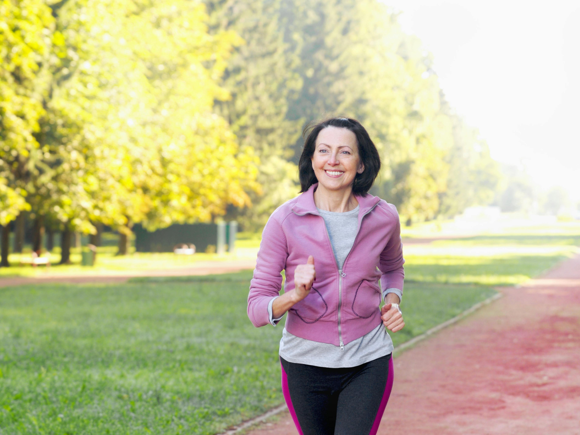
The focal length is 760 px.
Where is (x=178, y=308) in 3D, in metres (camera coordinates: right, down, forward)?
(-2.16, 1.75, 14.69)

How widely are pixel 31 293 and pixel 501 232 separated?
186 ft

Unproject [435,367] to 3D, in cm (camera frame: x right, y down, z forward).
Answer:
(176, 182, 917)

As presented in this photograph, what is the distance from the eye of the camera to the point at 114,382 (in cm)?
793

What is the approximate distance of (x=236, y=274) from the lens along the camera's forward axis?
22.8 metres

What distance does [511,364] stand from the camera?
934 centimetres

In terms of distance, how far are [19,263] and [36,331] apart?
1711 centimetres

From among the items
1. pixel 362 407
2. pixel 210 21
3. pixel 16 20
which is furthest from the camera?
pixel 210 21

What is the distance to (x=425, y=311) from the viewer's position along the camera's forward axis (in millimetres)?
14171

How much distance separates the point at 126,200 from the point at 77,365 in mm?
16741

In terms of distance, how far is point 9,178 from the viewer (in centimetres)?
2140

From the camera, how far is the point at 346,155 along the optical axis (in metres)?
3.34

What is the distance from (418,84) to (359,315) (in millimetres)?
60030

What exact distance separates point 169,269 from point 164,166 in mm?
4170

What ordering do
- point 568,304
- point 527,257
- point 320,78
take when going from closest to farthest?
1. point 568,304
2. point 527,257
3. point 320,78

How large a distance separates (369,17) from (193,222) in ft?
91.7

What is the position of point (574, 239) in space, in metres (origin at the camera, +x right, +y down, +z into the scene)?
(19.81, 1.53, 52.75)

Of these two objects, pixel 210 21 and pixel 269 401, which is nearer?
pixel 269 401

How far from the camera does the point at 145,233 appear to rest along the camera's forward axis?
36.0 metres

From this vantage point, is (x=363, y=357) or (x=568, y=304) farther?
(x=568, y=304)

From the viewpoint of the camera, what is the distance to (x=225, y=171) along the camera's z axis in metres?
32.1

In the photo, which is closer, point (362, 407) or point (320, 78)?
point (362, 407)

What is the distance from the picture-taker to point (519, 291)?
18481 mm
